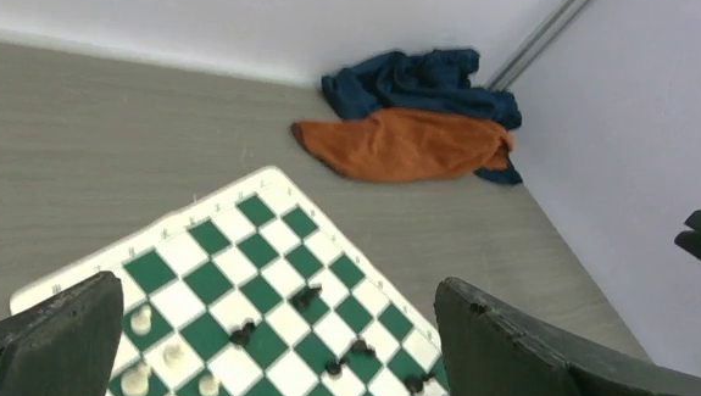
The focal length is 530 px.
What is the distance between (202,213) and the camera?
50.8cm

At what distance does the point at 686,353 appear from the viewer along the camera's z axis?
0.791 metres

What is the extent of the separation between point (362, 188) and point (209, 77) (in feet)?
0.796

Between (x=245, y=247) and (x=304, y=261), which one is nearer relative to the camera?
(x=245, y=247)

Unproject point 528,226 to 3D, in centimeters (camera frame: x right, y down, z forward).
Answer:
(27.5, 4.5, 86.4)

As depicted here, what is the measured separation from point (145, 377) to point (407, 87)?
23.64 inches

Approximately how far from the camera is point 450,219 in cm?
75.1

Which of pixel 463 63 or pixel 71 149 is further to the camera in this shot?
pixel 463 63

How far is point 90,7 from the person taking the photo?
0.551m

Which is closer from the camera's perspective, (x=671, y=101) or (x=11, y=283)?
(x=11, y=283)

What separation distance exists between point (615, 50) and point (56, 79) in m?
0.800

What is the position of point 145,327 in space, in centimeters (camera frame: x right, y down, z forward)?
(-16.2, 10.2, 39.7)

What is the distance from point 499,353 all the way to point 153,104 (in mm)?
546

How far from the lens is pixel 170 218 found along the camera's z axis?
0.483 metres

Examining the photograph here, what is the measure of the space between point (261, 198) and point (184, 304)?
0.170m

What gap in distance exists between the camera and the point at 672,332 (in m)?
0.807

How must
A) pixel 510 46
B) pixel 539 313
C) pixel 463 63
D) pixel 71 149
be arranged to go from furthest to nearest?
pixel 510 46, pixel 463 63, pixel 539 313, pixel 71 149

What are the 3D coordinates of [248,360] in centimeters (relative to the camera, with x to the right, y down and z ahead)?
(-8.7, 13.7, 43.3)

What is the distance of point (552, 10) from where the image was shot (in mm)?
925

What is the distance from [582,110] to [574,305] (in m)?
0.323

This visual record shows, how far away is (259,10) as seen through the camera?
2.163 ft

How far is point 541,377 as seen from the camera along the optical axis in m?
0.089

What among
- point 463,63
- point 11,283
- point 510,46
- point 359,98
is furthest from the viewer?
point 510,46
